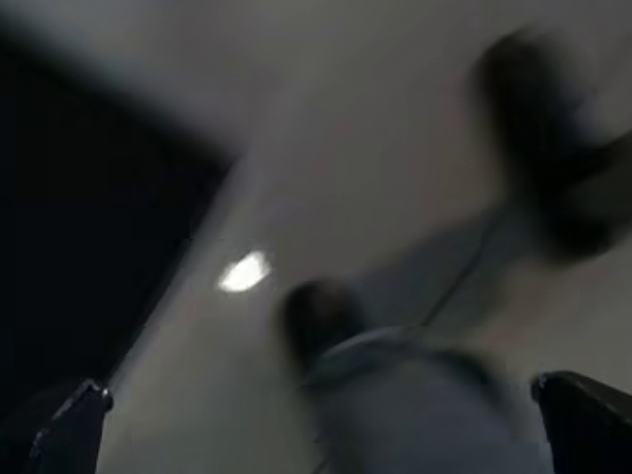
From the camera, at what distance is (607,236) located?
647 millimetres

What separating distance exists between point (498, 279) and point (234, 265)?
0.768ft

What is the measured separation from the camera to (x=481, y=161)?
64.9 centimetres

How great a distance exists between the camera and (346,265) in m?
0.644

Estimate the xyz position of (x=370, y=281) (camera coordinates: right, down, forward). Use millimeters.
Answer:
(46, 39, 648)

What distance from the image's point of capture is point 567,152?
2.051ft

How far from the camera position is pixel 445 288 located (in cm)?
65.0

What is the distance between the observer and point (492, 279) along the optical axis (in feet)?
2.199

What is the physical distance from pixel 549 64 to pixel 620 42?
5.8cm

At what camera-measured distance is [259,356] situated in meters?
0.650

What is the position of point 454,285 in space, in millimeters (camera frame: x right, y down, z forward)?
(118, 43, 653)

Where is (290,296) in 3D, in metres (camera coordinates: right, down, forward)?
(-0.023, 0.052, 0.644)

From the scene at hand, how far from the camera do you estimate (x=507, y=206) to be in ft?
2.157

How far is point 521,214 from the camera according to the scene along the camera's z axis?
671 mm

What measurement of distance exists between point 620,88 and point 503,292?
19.1 centimetres
